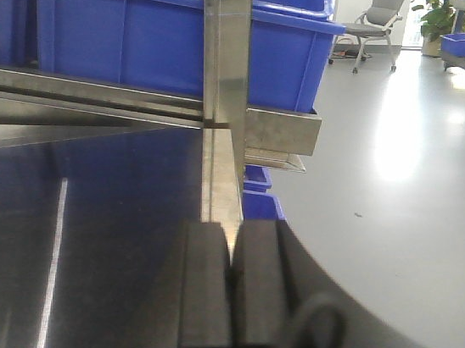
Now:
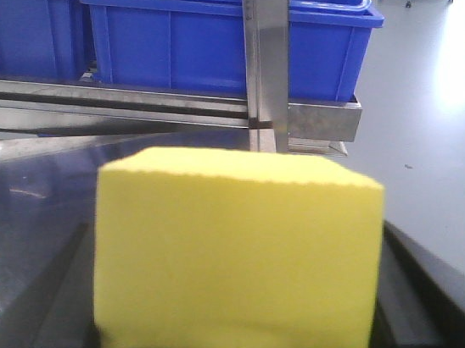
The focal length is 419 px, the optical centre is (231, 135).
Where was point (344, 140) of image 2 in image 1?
[303, 153]
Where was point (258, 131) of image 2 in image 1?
[213, 131]
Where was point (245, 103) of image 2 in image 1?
[201, 104]
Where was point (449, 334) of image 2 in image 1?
on the gripper
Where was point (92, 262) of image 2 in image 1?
out of view
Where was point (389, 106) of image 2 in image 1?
[338, 157]
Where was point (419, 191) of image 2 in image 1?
[368, 240]
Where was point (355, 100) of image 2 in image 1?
[314, 112]
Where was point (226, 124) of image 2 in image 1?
[178, 124]
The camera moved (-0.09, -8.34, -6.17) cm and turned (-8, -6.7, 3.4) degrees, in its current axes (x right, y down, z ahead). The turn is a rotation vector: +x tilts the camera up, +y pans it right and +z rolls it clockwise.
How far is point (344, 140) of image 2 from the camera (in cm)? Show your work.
Match in image 1: (303, 153)
Lens distortion: small
Corrected for the turn = (303, 153) rotated by (8, 6.7, -3.4) degrees = (354, 88)
Parallax in y = 88 - 140 = -52 px
Pixels from centre = 88 - 135 = -47 px
Depth = (focal length · move down - pixels from centre · move ahead) / parallax = (419 · (-8.34) - (-47) · (-6.17)) / (-52) = (-3494.46 - 289.99) / (-52) = -3784.45 / (-52) = 72.8 cm
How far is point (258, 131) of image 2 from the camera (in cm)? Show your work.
Match in image 1: (213, 131)
Lens distortion: small
Corrected for the turn = (213, 131) rotated by (8, 6.7, -3.4) degrees = (260, 72)
Parallax in y = 72 - 131 = -59 px
Pixels from centre = 72 - 135 = -63 px
Depth = (focal length · move down - pixels from centre · move ahead) / parallax = (419 · (-8.34) - (-63) · (-6.17)) / (-59) = (-3494.46 - 388.71) / (-59) = -3883.17 / (-59) = 65.8 cm
